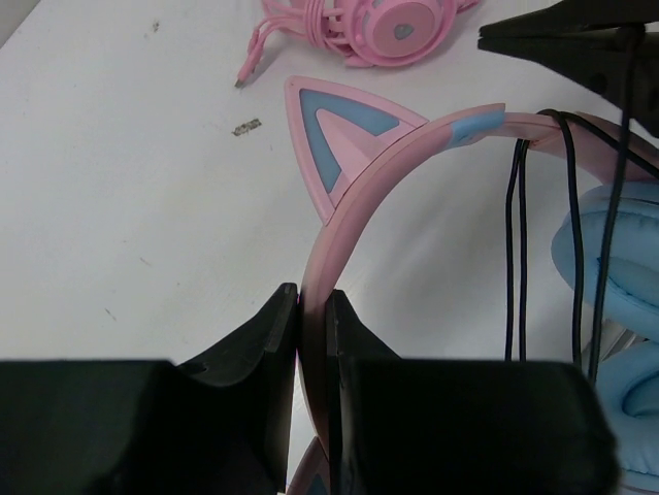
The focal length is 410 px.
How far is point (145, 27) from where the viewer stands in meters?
0.454

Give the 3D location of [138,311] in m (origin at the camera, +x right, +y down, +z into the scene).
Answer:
(-0.194, 0.066, 0.410)

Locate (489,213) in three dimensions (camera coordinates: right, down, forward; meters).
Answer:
(0.151, -0.032, 0.381)

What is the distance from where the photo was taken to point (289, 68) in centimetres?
42.5

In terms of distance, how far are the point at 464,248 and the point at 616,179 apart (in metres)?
0.233

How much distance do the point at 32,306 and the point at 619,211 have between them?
20.13 inches

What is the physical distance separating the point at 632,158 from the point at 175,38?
456 mm

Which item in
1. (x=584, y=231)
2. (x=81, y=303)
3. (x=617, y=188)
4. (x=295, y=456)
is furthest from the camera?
(x=81, y=303)

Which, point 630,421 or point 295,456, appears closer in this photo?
point 630,421

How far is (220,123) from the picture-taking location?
427mm

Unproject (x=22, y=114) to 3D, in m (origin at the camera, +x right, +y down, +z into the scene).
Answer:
(-0.350, -0.151, 0.458)

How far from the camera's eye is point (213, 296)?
40.3cm

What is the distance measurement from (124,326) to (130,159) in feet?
0.581

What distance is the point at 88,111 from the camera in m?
0.448

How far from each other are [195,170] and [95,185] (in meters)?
0.114

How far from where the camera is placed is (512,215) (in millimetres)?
379

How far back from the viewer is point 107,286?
418 mm

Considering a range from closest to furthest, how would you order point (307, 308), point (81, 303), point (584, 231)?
point (307, 308) < point (584, 231) < point (81, 303)

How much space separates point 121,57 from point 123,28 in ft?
0.116

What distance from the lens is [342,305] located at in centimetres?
12.3

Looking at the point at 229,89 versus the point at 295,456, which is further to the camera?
the point at 229,89

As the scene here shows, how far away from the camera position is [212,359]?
0.082 meters

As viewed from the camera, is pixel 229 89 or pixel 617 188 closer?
pixel 617 188
